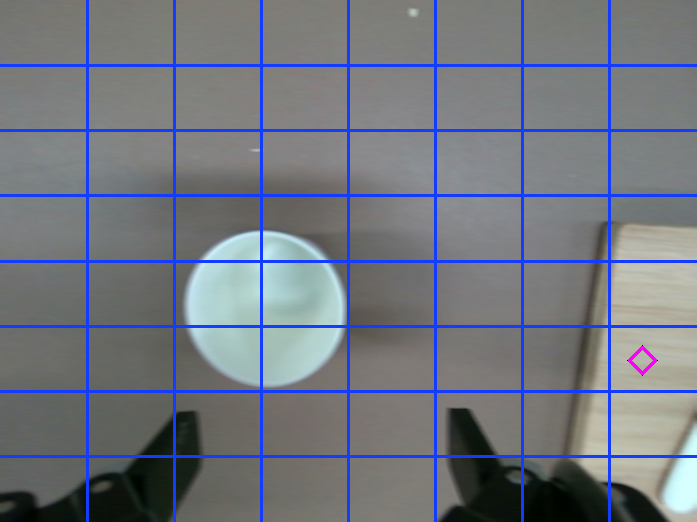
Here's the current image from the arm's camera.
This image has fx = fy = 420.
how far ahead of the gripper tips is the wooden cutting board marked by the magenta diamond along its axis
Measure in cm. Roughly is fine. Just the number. 10
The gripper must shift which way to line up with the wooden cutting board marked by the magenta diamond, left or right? right
